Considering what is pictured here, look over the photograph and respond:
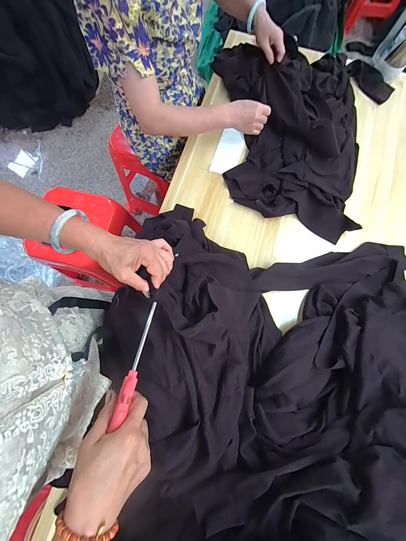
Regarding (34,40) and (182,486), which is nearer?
(182,486)

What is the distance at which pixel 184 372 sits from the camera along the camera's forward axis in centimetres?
37.7

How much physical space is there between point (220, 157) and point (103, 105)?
1.38 metres

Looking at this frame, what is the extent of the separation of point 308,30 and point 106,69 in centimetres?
137.9

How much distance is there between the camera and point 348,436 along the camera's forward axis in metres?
0.39

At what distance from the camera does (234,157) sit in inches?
25.16

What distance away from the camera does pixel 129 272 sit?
0.33 meters

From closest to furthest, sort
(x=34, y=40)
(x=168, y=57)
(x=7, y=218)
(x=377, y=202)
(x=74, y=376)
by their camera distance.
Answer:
(x=7, y=218) < (x=74, y=376) < (x=168, y=57) < (x=377, y=202) < (x=34, y=40)

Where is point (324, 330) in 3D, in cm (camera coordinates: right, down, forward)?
(27.7, 13.6, 48.5)

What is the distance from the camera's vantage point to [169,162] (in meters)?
0.79

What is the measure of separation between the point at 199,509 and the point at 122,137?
119.2 centimetres

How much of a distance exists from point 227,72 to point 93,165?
106.7cm

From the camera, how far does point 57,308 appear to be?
0.39 metres

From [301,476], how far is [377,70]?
1.13 meters

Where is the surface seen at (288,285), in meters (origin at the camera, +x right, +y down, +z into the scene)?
(0.218, 0.040, 0.543)

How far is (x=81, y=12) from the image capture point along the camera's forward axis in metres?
0.43

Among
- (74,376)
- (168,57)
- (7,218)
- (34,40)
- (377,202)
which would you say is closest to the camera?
(7,218)

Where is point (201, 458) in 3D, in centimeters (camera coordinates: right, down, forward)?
(-0.3, 32.0, 36.1)

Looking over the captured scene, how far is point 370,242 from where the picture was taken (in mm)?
584

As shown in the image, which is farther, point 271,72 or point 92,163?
point 92,163

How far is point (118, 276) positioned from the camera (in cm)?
32.0

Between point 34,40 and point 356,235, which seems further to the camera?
point 34,40

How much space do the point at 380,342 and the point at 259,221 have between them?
1.287ft
